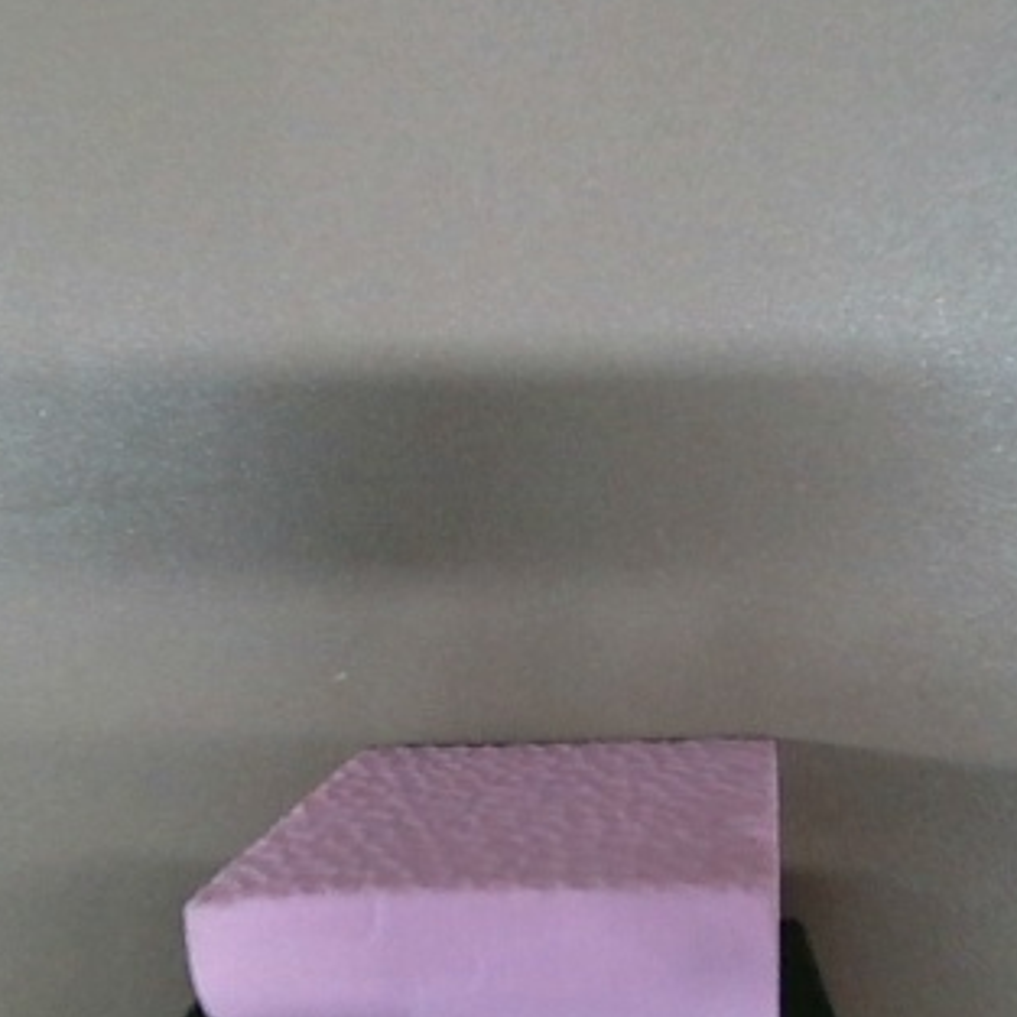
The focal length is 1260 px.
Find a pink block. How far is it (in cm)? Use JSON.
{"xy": [489, 966], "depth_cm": 12.3}
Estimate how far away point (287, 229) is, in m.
0.18
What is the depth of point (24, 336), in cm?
18.8
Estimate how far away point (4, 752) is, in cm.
19.2
